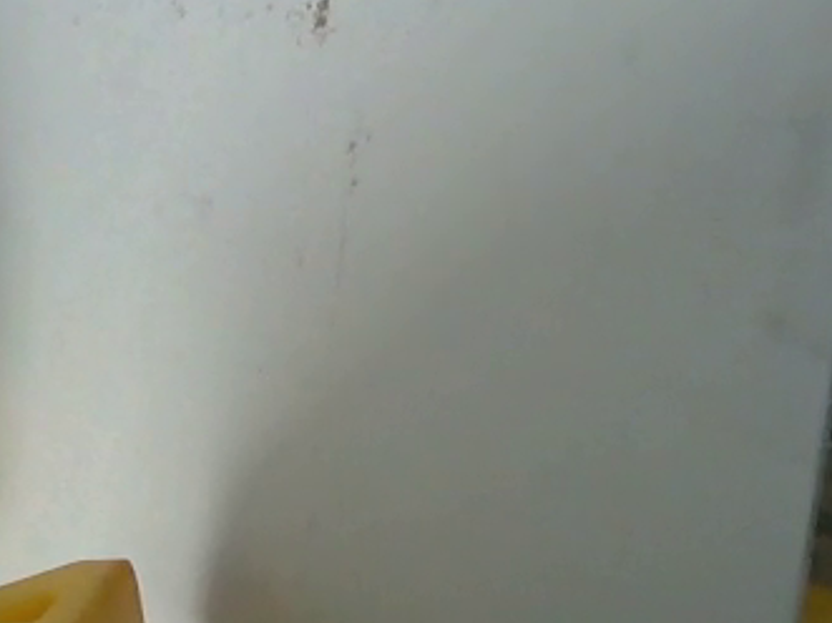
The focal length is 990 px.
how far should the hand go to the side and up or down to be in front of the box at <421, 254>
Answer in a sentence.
To line the gripper up with the box at <421, 254>, it should move 0.1 inches to the right and 1.5 inches up.
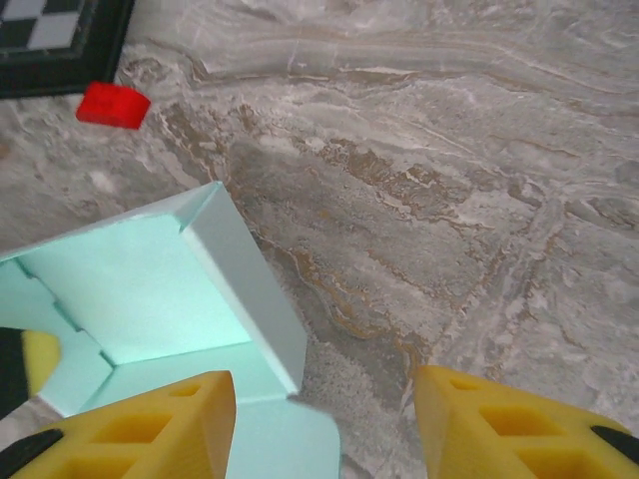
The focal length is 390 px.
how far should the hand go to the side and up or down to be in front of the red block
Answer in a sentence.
To line the gripper up with the red block, it should move 7.3 inches to the left and 1.3 inches up.
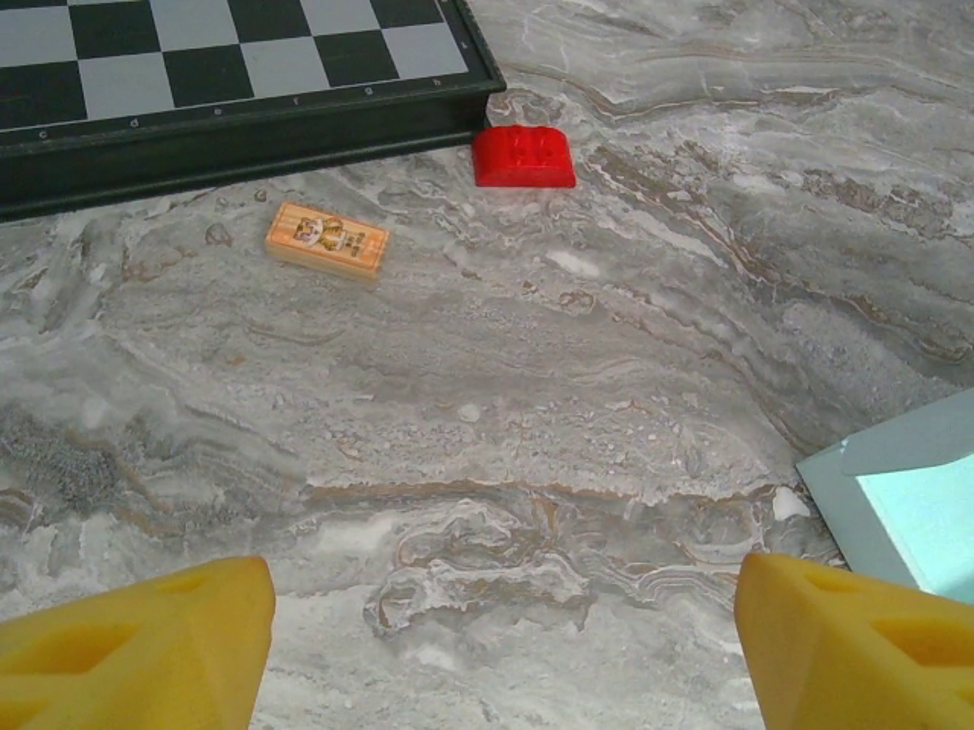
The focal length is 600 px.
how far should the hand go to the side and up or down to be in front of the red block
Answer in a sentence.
To line the gripper up with the red block, it should move 0.5 inches to the right and 1.2 inches up.
